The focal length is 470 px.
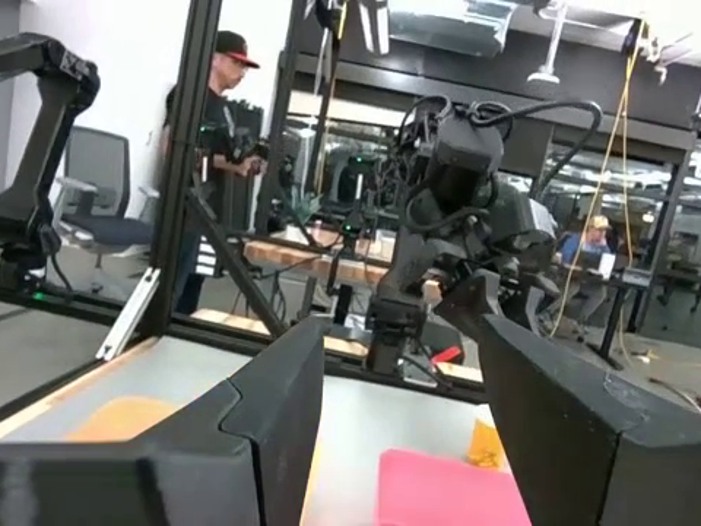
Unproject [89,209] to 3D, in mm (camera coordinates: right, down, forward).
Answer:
(-1696, -348, 3125)

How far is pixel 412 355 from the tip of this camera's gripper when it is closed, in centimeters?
65.0

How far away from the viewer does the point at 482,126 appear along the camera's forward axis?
16.53 inches

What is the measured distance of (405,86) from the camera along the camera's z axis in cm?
447.8

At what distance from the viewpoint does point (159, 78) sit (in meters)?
3.485

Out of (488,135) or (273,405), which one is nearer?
(273,405)

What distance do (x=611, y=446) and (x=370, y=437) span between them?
1.768ft

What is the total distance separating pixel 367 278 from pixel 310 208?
0.516 meters

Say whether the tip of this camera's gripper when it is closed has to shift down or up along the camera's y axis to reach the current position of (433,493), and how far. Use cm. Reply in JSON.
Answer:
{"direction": "down", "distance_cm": 18.7}

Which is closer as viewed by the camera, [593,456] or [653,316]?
[593,456]

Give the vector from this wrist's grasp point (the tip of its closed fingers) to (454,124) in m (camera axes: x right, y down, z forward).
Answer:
(0.079, -0.141, 0.312)

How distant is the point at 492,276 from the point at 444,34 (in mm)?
4147

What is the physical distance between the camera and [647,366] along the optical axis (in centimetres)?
379.6

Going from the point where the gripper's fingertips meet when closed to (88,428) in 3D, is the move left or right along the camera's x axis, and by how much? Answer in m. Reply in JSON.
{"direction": "left", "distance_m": 0.220}

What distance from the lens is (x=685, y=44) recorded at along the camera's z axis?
3.692m

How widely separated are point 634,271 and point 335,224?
10.266 ft

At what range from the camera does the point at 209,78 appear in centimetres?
71.3

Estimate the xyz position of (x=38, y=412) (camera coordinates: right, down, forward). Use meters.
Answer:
(-0.317, 0.152, 0.489)

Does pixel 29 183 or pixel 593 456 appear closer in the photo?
pixel 593 456

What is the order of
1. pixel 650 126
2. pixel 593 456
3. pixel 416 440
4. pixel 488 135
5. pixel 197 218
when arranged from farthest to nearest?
1. pixel 650 126
2. pixel 197 218
3. pixel 416 440
4. pixel 488 135
5. pixel 593 456

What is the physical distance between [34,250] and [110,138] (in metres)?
2.603

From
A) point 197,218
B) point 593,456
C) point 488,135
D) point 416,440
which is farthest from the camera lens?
point 197,218

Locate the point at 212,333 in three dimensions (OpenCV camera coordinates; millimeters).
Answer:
(-221, 113, 770)

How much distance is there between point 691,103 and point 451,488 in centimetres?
495.3

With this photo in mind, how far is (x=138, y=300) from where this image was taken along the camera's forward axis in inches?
27.55

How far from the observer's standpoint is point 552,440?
0.073 m

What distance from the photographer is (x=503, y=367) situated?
0.296 ft
